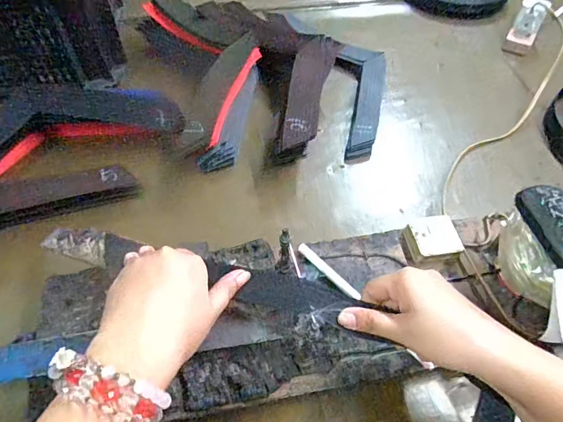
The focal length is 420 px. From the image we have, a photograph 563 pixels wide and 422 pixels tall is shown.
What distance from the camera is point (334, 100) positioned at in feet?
2.09

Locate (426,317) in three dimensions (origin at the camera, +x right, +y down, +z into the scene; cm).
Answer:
(10.4, 7.6, 29.8)

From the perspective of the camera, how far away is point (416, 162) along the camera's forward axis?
1.841 feet

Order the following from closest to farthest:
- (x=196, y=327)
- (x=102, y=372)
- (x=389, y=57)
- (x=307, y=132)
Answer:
1. (x=102, y=372)
2. (x=196, y=327)
3. (x=307, y=132)
4. (x=389, y=57)

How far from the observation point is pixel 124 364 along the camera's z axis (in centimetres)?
24.1

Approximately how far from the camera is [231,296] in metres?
0.34

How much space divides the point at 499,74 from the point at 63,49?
65.1 centimetres

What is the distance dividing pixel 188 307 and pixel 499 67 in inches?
25.65

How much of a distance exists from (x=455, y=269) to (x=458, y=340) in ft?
0.53

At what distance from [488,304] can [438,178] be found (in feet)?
0.62

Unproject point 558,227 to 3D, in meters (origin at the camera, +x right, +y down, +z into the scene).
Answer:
(0.231, 0.014, 0.347)

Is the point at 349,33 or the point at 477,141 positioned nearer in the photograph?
the point at 477,141

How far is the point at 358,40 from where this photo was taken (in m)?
0.74

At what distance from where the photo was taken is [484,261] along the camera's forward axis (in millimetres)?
439

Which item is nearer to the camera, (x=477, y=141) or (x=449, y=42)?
(x=477, y=141)

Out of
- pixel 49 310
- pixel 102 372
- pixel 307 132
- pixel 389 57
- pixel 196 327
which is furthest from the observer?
pixel 389 57

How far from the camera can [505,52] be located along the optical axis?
714 mm

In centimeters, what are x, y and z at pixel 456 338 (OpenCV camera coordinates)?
(12.1, 8.8, 28.7)

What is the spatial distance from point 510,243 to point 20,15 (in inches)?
24.41

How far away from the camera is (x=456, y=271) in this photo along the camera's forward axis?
1.425 feet

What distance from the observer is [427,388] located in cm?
38.3

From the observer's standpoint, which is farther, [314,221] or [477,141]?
[477,141]

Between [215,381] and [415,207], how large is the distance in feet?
1.01
